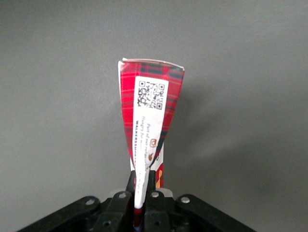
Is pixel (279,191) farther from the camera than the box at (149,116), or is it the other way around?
Pixel (279,191).

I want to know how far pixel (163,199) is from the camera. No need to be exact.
4 inches.

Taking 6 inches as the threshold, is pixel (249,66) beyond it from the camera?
Yes.

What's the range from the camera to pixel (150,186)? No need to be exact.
5 inches.

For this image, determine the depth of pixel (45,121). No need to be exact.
10 inches.

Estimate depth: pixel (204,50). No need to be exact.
9 inches.

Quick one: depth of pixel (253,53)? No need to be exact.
9 inches.

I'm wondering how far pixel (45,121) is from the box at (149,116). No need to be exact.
8 inches.

